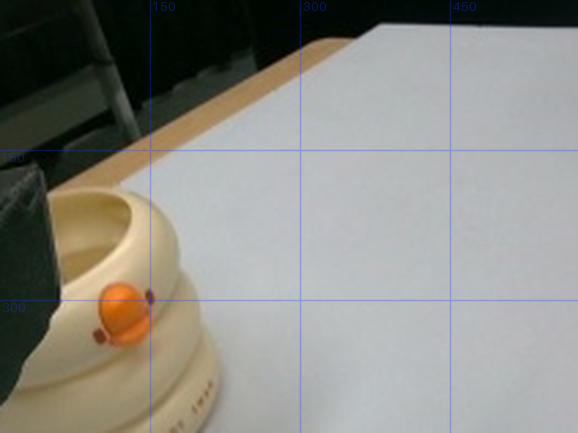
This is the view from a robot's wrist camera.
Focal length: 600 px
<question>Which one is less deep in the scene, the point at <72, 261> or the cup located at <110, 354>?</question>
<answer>The cup located at <110, 354>.</answer>
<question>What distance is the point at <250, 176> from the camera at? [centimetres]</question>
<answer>45.4 centimeters.</answer>
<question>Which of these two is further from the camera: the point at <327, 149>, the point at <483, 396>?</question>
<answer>The point at <327, 149>.</answer>
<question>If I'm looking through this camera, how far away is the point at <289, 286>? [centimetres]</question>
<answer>33.2 centimeters.</answer>
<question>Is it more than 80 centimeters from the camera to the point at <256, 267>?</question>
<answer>No.</answer>
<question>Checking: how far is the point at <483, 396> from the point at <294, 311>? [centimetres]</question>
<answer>10.6 centimeters.</answer>
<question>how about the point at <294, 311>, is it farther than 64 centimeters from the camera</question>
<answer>No.</answer>
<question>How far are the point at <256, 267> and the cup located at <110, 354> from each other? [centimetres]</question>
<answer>15.2 centimeters.</answer>
